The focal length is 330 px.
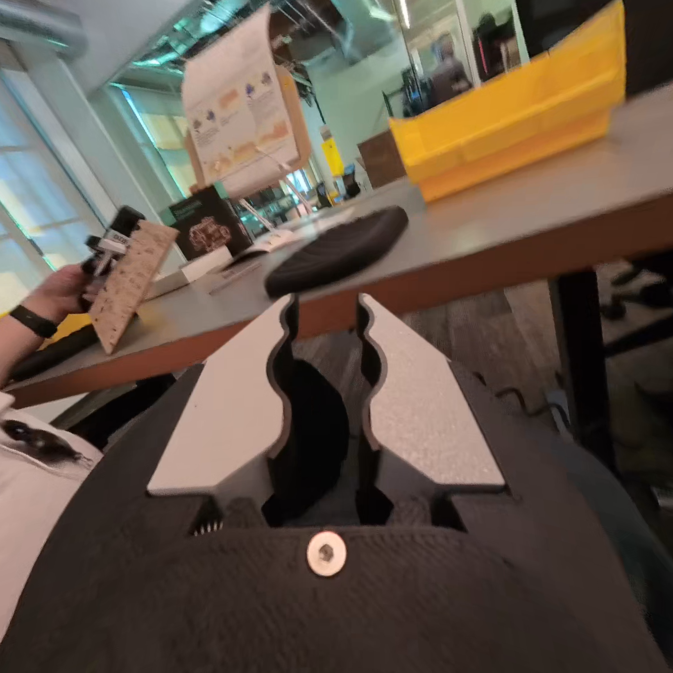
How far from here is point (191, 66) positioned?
2.811 ft

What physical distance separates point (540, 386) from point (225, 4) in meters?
4.44

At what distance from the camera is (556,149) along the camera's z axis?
1.129ft

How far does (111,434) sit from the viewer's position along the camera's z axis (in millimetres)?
481

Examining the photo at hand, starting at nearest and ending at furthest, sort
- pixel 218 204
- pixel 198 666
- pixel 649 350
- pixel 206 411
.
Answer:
pixel 198 666
pixel 206 411
pixel 218 204
pixel 649 350

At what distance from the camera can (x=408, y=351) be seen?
0.10 m

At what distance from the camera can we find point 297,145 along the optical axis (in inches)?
29.57

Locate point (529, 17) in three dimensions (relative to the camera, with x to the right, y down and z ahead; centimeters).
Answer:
(47.2, -78.4, 78.5)

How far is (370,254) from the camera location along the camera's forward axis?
0.27m

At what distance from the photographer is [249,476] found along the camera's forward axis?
67 mm

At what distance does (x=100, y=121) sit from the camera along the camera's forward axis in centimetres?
305.6

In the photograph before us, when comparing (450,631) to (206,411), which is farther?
(206,411)

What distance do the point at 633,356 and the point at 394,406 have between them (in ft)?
4.05

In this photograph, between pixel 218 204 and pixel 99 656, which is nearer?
pixel 99 656

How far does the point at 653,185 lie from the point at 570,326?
1.492 feet

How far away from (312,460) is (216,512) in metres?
0.20

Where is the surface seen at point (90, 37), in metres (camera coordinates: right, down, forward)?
(-2.194, -2.666, 2.798)

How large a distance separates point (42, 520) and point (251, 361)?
25.4 centimetres

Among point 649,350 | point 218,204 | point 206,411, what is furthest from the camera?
point 649,350

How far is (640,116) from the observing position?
1.138ft

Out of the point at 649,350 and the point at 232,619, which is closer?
the point at 232,619

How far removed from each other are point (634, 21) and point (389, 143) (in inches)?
88.29

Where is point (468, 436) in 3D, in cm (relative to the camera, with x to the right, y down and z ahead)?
(2.9, 2.2, 7.4)
